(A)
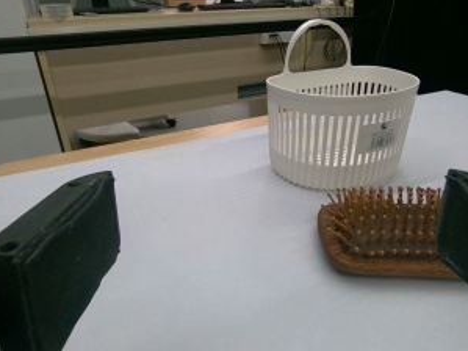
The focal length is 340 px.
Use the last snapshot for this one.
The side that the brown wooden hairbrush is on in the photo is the right.
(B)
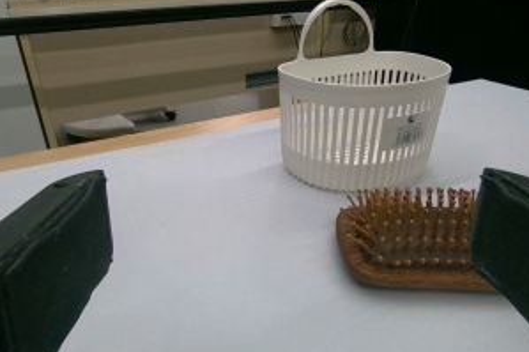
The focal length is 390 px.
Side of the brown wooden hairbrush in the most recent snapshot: right.
